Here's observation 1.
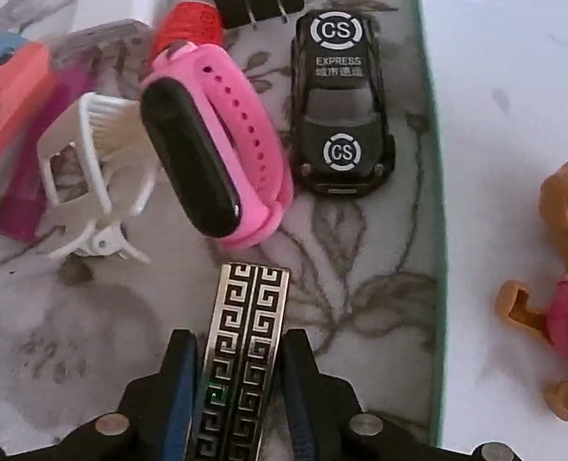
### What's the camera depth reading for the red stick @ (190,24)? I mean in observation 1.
0.149 m

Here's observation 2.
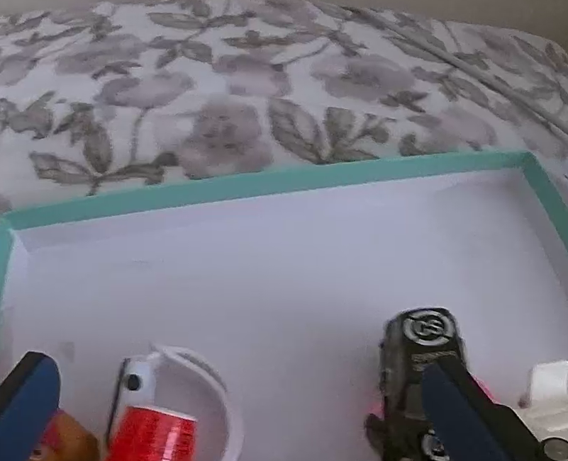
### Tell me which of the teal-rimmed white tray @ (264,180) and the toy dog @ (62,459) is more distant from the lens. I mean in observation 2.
The teal-rimmed white tray

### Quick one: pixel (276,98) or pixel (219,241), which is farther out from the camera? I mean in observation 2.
Pixel (276,98)

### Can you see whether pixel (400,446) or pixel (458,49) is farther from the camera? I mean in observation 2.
Pixel (458,49)

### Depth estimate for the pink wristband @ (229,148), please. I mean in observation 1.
0.109 m

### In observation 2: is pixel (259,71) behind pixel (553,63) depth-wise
No

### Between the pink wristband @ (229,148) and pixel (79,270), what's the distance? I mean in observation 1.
0.074 m

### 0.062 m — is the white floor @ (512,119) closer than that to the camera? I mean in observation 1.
No

